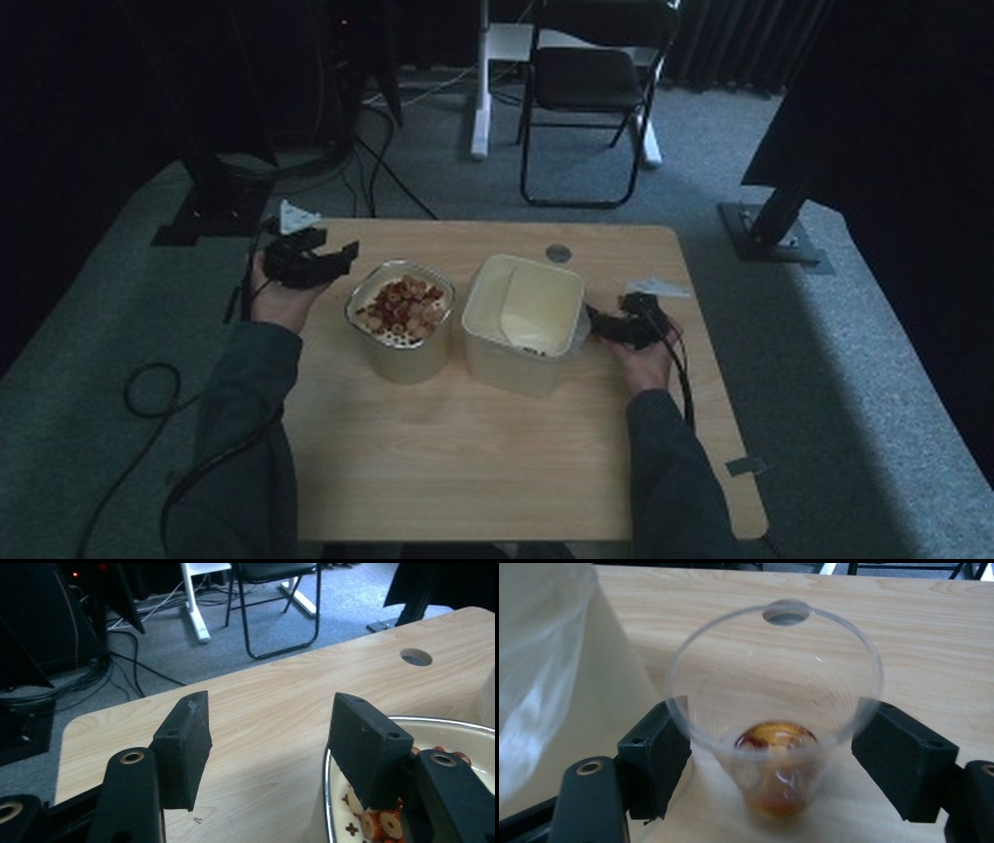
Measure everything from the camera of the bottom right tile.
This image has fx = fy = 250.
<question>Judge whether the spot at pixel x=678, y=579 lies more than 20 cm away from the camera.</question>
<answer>yes</answer>
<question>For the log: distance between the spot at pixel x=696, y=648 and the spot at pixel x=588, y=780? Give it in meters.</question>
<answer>0.196 m</answer>
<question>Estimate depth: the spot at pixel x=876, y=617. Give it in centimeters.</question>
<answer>23.7 cm</answer>
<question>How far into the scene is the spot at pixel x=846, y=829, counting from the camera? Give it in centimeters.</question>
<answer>13.3 cm</answer>
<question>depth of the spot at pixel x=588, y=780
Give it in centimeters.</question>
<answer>6.0 cm</answer>
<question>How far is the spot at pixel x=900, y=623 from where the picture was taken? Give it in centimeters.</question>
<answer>22.7 cm</answer>
